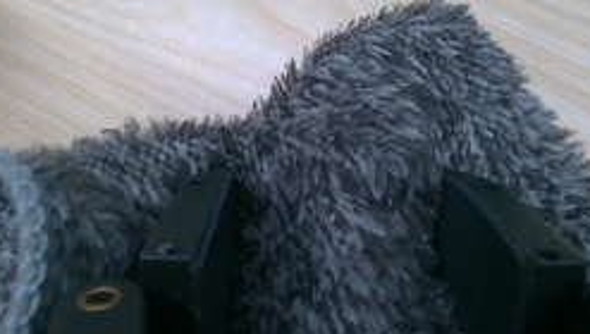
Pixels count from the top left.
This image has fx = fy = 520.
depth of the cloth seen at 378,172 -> 9.0 cm.
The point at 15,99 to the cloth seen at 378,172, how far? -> 9.9 cm.
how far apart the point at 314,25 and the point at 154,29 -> 4.5 cm.
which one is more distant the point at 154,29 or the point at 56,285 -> The point at 154,29.
